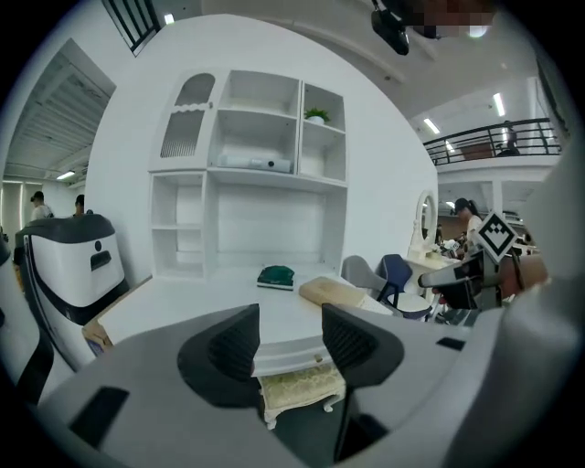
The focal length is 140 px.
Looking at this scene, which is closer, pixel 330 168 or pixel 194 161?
pixel 194 161

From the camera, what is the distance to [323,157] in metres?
0.884

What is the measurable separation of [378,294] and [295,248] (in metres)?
0.925

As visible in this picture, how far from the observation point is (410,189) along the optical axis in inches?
46.59

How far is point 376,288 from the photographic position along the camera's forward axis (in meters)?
1.040

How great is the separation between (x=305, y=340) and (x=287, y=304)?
0.162 meters

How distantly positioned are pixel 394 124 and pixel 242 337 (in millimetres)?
1959

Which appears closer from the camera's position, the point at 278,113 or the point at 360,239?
the point at 278,113

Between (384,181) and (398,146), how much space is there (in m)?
0.518

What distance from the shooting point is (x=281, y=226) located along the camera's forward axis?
0.889m

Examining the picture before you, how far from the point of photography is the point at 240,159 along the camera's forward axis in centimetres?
53.9

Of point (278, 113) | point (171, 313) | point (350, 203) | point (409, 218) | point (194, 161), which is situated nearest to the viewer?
point (171, 313)

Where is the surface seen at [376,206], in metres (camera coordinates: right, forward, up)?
(0.723, 1.053, 0.255)

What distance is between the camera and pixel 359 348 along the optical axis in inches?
2.51

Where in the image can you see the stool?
(301,390)

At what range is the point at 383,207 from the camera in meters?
1.079

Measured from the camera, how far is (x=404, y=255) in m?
1.286

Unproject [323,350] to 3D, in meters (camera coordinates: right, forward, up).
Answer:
(0.099, 0.347, -0.354)
